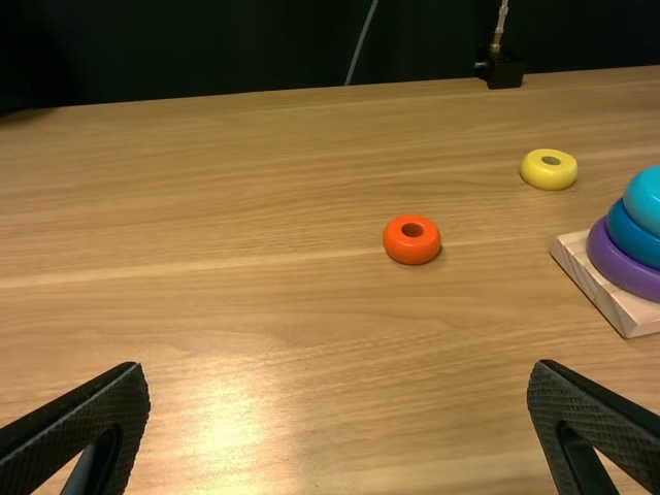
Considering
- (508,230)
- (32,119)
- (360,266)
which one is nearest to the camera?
(360,266)

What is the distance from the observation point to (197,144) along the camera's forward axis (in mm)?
462

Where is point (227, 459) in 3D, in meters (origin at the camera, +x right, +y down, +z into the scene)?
(-0.054, 0.108, 0.203)

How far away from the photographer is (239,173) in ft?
1.343

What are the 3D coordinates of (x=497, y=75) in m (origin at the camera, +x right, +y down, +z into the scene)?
(0.222, -0.230, 0.541)

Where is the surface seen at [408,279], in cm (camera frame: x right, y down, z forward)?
(5.4, 2.5, 29.2)

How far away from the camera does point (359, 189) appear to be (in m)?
0.380

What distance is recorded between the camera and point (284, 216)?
1.162ft

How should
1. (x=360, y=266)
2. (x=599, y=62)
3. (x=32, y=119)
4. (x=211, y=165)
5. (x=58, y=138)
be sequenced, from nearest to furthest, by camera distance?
(x=360, y=266)
(x=211, y=165)
(x=58, y=138)
(x=32, y=119)
(x=599, y=62)

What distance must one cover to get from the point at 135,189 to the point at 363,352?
287 millimetres

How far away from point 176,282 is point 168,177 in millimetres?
155

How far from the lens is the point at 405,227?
31.0cm

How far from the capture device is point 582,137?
44.0 cm

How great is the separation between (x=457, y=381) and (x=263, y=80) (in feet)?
1.679

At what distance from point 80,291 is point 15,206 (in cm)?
16.2

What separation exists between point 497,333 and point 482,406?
5.3 centimetres

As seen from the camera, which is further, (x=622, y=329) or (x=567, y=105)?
(x=567, y=105)

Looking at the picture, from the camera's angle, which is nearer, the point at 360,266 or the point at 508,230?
the point at 360,266

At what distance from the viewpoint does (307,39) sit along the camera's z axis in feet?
1.854

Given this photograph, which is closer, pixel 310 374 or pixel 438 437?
pixel 438 437

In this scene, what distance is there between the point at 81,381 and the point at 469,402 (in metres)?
0.227

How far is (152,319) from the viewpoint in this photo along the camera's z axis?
0.273m

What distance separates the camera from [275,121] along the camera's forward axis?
19.65 inches
